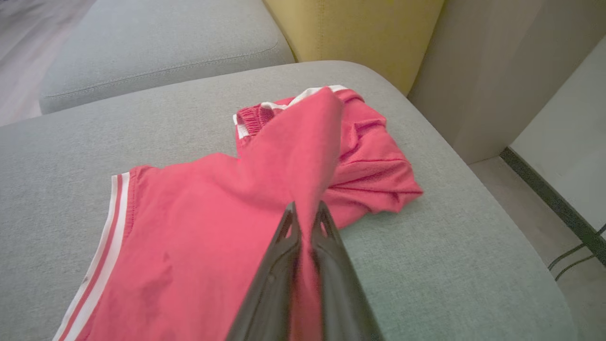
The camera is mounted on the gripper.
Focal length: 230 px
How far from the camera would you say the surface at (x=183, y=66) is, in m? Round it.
About 0.46 meters.
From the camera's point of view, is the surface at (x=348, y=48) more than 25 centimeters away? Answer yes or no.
Yes.
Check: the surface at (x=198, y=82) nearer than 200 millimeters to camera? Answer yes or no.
No.
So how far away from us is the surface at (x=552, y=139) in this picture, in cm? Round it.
About 58 centimeters.
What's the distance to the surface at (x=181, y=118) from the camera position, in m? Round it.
About 0.29 meters.
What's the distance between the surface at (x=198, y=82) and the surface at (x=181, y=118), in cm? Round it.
About 11 centimeters.
